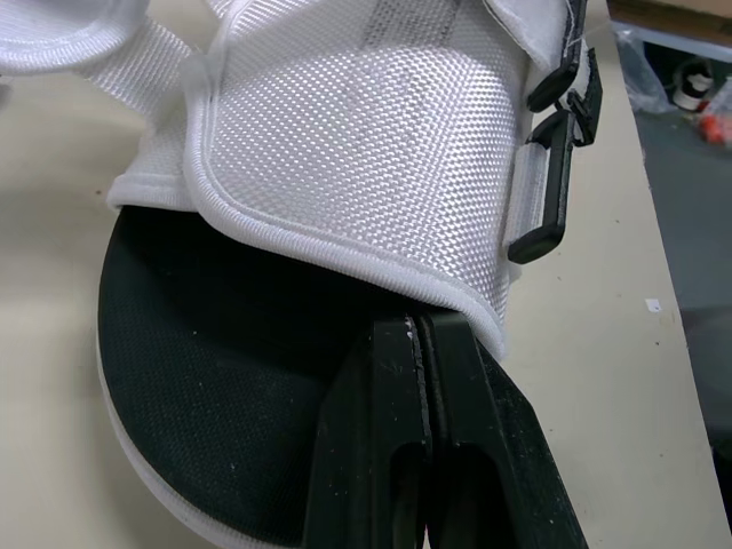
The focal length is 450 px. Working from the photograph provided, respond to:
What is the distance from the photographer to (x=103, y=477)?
93 millimetres

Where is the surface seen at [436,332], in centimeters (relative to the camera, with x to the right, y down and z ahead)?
(1.1, 0.9, 7.3)

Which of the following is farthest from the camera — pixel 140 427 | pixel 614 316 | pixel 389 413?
pixel 614 316

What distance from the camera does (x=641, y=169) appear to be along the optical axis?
176mm

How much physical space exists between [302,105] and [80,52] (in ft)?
0.18

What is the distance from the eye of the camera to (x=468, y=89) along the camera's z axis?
99 millimetres

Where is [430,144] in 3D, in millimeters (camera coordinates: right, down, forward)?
(13, -27, 93)

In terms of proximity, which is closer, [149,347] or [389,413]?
[389,413]

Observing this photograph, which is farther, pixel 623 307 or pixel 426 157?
pixel 623 307

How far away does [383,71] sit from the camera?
9.7 centimetres

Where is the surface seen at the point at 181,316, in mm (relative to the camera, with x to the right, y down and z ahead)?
(-40, 9, 96)

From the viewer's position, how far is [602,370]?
0.12 m

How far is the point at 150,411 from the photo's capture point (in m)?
0.09

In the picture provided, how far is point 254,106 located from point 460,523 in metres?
0.09

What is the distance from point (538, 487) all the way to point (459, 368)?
0.02 metres

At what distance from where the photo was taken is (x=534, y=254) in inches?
3.80

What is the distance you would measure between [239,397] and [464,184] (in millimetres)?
62

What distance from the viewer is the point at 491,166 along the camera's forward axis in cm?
10.0

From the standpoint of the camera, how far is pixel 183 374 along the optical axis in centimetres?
8.9

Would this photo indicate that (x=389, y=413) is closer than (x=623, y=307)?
Yes

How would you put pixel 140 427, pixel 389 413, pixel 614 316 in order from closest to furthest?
pixel 389 413
pixel 140 427
pixel 614 316

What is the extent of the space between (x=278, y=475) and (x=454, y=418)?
0.129 feet

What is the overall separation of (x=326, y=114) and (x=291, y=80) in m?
0.01
